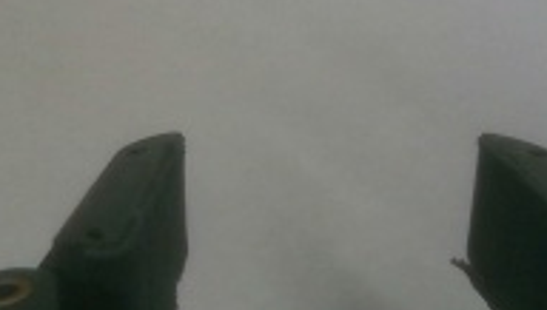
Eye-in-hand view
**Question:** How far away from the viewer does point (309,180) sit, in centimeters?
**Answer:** Approx. 16.6 cm.

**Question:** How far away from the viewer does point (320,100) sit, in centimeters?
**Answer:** Approx. 17.9 cm.

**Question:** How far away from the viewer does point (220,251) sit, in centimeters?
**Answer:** Approx. 15.7 cm.

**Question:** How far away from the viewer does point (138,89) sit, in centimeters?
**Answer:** Approx. 18.5 cm.

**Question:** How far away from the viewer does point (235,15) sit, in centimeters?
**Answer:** Approx. 19.7 cm.

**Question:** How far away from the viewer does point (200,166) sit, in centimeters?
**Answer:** Approx. 17.0 cm.

